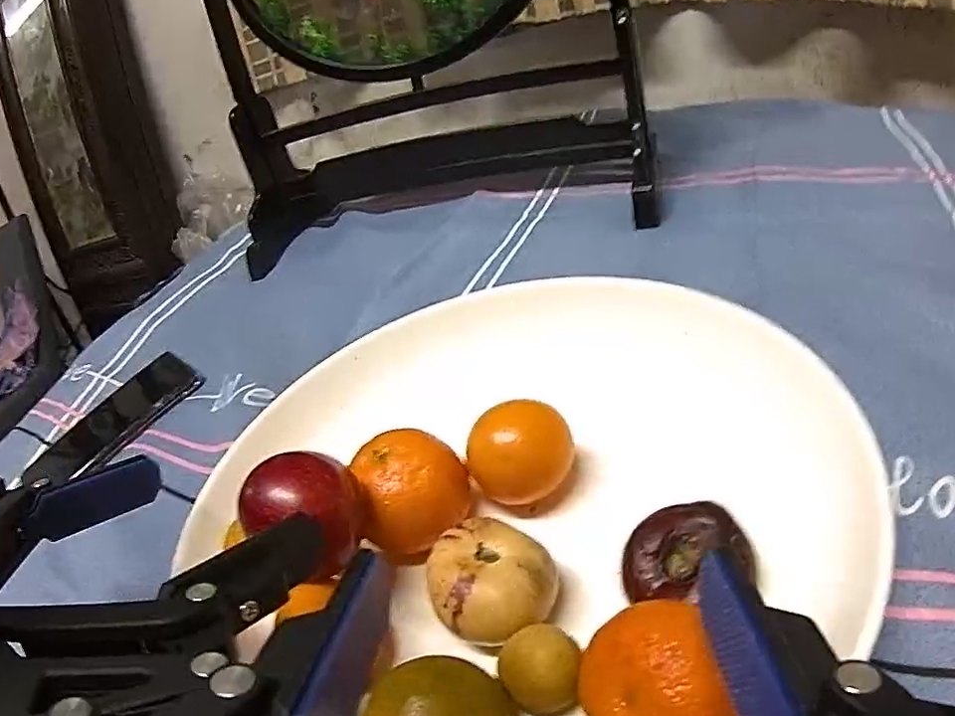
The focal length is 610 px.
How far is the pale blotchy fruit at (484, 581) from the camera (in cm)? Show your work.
Real span ≈ 3.8 cm
Opposite edges: (432, 609), (545, 549)
Span in the image = √((545 - 432)² + (609 - 549)²) = 128 px
Distance from the camera = focal length × real span / span in the image = 610 × 3.8 / 128 = 18.1 cm
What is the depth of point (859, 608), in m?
0.140
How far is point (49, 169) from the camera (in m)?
1.229
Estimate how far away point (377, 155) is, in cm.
48.8
